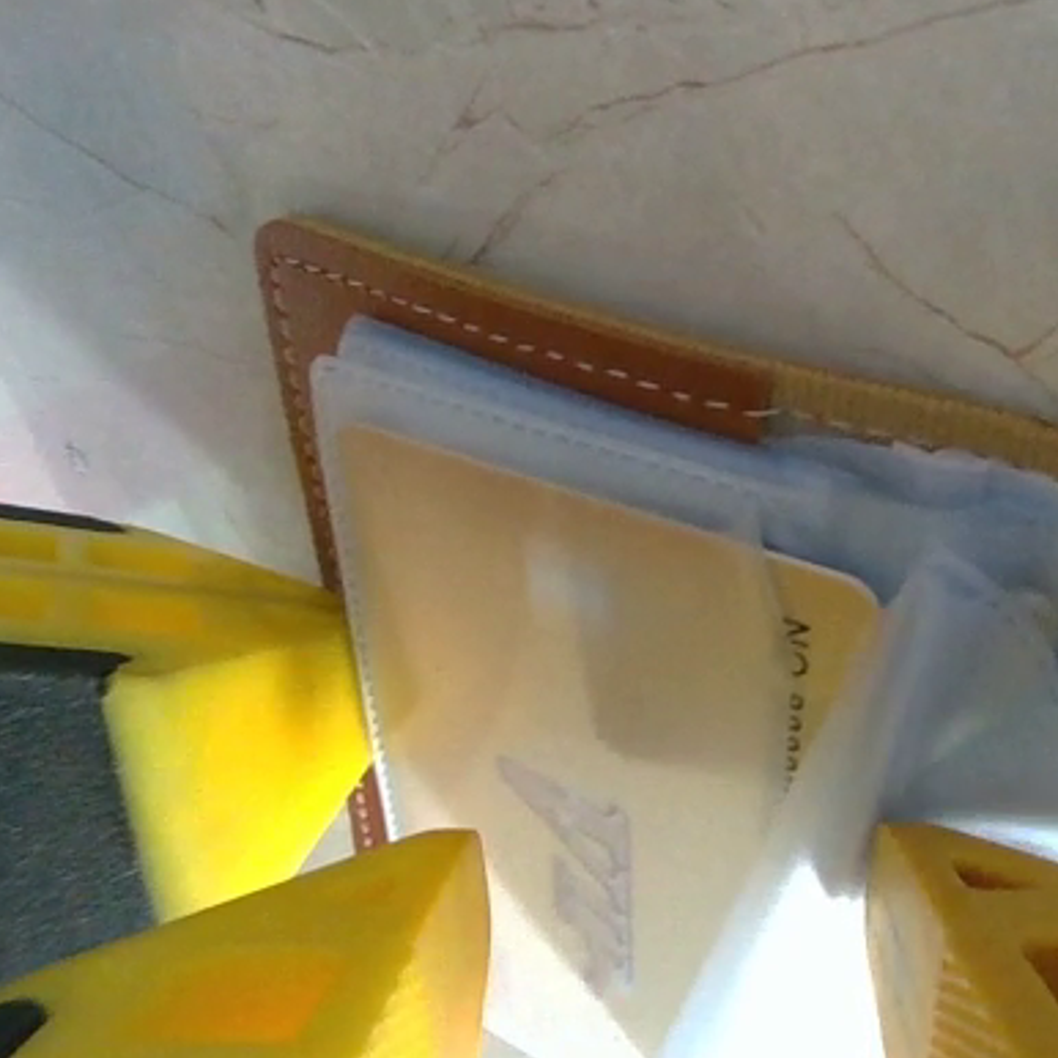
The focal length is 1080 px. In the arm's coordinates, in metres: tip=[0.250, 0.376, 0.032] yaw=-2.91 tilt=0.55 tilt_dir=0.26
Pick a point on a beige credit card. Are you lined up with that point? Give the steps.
Beige credit card: at (574, 697)
Where the gripper would land: (718, 828)
Gap right in the image ≈ -0.016 m
Gap up in the image ≈ 0.009 m
Image right, in the arm's axes = (cos(yaw), sin(yaw)) = (cos(-2.91), sin(-2.91)) = (-0.973, -0.230)
Image up, in the arm's axes = (-sin(yaw), cos(yaw)) = (0.230, -0.973)
Move = gap right · image right + gap up · image up = -0.016 · (-0.973, -0.230) + 0.009 · (0.230, -0.973) = (0.018, -0.005) m
New position = tip + move = (0.250, 0.376) + (0.018, -0.005) = (0.268, 0.371) m
Length of the move = √(0.018² + (-0.005)²) = 0.019 m
Lined up (within 0.02 m)? 0.019 < 0.02, so yes
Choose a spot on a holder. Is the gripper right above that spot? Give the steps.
Holder: at (505, 327)
Where the gripper would land: (718, 828)
Gap right in the image ≈ -0.023 m
Gap up in the image ≈ 0.043 m
Image right, in the arm's axes = (cos(yaw), sin(yaw)) = (cos(-2.91), sin(-2.91)) = (-0.973, -0.230)
Image up, in the arm's axes = (-sin(yaw), cos(yaw)) = (0.230, -0.973)
Move = gap right · image right + gap up · image up = -0.023 · (-0.973, -0.230) + 0.043 · (0.230, -0.973) = (0.032, -0.037) m
New position = tip + move = (0.250, 0.376) + (0.032, -0.037) = (0.282, 0.339) m
Length of the move = √(0.032² + (-0.037)²) = 0.049 m
Lined up (within 0.02 m)? 0.049 ≥ 0.02, so no
